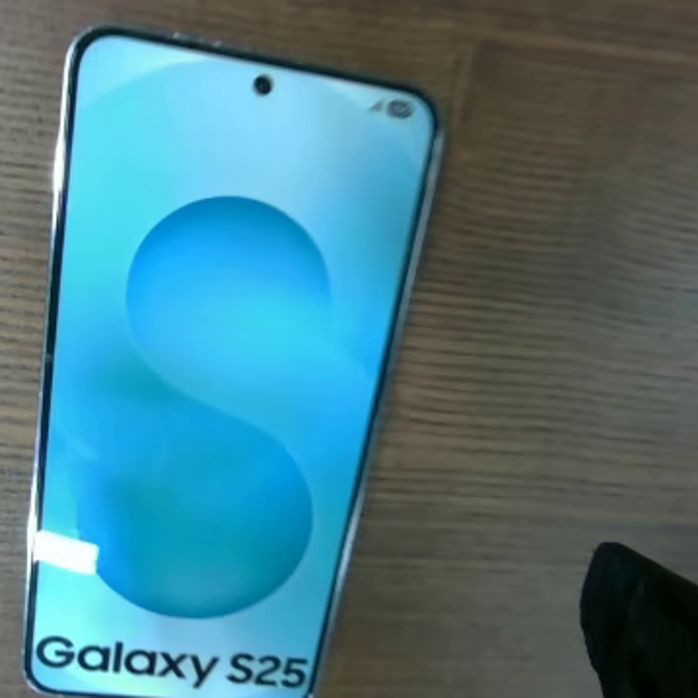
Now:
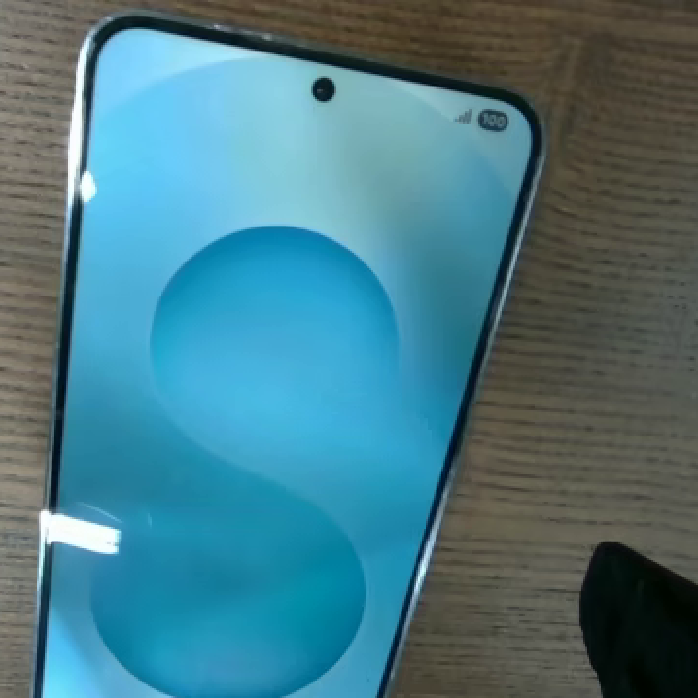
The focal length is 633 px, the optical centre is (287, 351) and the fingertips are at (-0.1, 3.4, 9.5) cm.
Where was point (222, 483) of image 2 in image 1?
[189, 419]
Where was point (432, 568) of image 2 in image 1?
[369, 496]
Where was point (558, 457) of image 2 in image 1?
[473, 395]
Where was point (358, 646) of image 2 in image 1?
[307, 563]
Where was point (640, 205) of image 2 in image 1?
[529, 180]
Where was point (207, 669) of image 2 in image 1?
[178, 587]
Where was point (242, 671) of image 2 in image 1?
[207, 587]
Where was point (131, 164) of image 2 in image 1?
[109, 148]
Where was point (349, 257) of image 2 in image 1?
[290, 222]
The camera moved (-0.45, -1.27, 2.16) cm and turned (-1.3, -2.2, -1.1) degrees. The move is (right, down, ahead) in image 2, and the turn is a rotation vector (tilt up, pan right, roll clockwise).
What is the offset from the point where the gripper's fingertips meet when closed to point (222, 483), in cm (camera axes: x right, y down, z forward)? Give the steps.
Match in image 1: (189, 419)
Lens distortion: small
Without the rotation = (189, 419) rotated by (1.3, 2.2, 1.1) degrees = (213, 403)
Disparity in y = 403 − 483 = -80 px
Pixels from centre = 403 − 351 = 52 px
Depth = (focal length × move down − pixels from centre × move ahead) / disparity = (633 × (-1.27) − 52 × 2.16) / (-80) = (-803.91 − 112.32) / (-80) = -916.23 / (-80) = 11.5 cm
Right of the camera = (x − centre x) × depth / focal length = (222 − 287) × 11.5 / 633 = -1.2 cm
Down from the camera = (y − centre y) × depth / focal length = (483 − 351) × 11.5 / 633 = 2.4 cm
Offset = (right, down, depth) − fingertips = (-1.2, 2.4, 11.5) − (-0.1, 3.4, 9.5) = (-1.1, -1.0, 2.0) cm
Between the fingers? no
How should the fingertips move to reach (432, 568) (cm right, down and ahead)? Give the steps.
Match in image 1: (369, 496)
Lens distortion: small
Without the rotation = (369, 496) rotated by (1.3, 2.2, 1.1) degrees = (391, 484)
Disparity in y = 484 − 568 = -84 px
Pixels from centre = 484 − 351 = 133 px
Depth = (focal length × move down − pixels from centre × move ahead) / disparity = (633 × (-1.27) − 133 × 2.16) / (-84) = (-803.91 − 287.28) / (-84) = -1091.19 / (-84) = 13.0 cm
Right of the camera = (x − centre x) × depth / focal length = (432 − 287) × 13.0 / 633 = 3.0 cm
Down from the camera = (y − centre y) × depth / focal length = (568 − 351) × 13.0 / 633 = 4.5 cm
Offset = (right, down, depth) − fingertips = (3.0, 4.5, 13.0) − (-0.1, 3.4, 9.5) = (3.1, 1.1, 3.5) cm
Between the fingers? no
